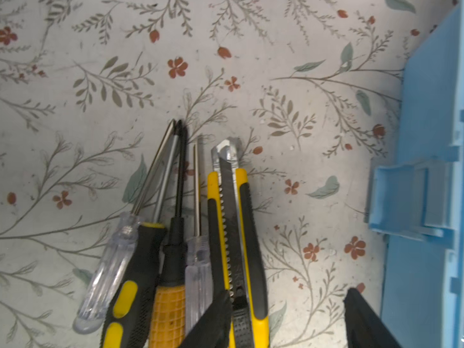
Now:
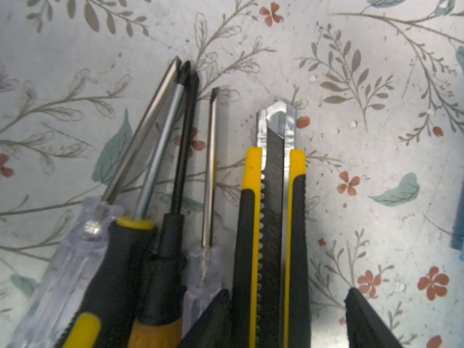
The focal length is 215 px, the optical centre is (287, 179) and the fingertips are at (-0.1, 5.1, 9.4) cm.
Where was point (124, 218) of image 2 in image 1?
[146, 222]
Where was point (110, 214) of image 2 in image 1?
[137, 221]
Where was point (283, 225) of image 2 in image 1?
[238, 218]
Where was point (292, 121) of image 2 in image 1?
[234, 151]
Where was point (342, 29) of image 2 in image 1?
[279, 88]
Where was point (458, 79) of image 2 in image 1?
[359, 111]
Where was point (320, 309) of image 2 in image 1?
[279, 272]
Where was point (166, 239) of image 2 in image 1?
[174, 233]
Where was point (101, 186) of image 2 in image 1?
[129, 205]
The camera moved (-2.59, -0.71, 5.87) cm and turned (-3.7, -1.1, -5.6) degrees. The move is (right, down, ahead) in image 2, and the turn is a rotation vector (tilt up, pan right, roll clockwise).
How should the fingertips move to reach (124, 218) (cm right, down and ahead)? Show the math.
Same point in image 1: (146, 222)
Lens distortion: small
Corrected for the turn = (146, 222) rotated by (3.7, 1.1, 5.6) degrees = (150, 194)
Parallax in x = 150 − 124 = 26 px
Pixels from centre = 150 − 287 = -137 px
Depth = (focal length × move right − pixels from centre × move ahead) ÷ parallax = (215 × (-2.59) − (-137) × 5.87) ÷ 26 = (-556.85 − (-804.19)) ÷ 26 = 247.34 ÷ 26 = 9.5 cm
Right of the camera = (x − centre x) × depth ÷ focal length = (124 − 287) × 9.5 ÷ 215 = -7.2 cm
Down from the camera = (y − centre y) × depth ÷ focal length = (218 − 179) × 9.5 ÷ 215 = 1.7 cm
From the fingertips = (right, down, depth) − fingertips = (-7.2, 1.7, 9.5) − (-0.1, 5.1, 9.4) = (-7.1, -3.4, 0.1) cm
Between the fingers? no
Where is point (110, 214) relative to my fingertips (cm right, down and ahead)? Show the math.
Same point in image 1: (137, 221)
Lens distortion: small
Corrected for the turn = (137, 221) rotated by (3.7, 1.1, 5.6) degrees = (142, 192)
Parallax in x = 142 − 110 = 32 px
Pixels from centre = 142 − 287 = -145 px
Depth = (focal length × move right − pixels from centre × move ahead) ÷ parallax = (215 × (-2.59) − (-145) × 5.87) ÷ 32 = (-556.85 − (-851.15)) ÷ 32 = 294.3 ÷ 32 = 9.2 cm
Right of the camera = (x − centre x) × depth ÷ focal length = (110 − 287) × 9.2 ÷ 215 = -7.6 cm
Down from the camera = (y − centre y) × depth ÷ focal length = (214 − 179) × 9.2 ÷ 215 = 1.5 cm
From the fingertips = (right, down, depth) − fingertips = (-7.6, 1.5, 9.2) − (-0.1, 5.1, 9.4) = (-7.5, -3.6, -0.2) cm
Between the fingers? no
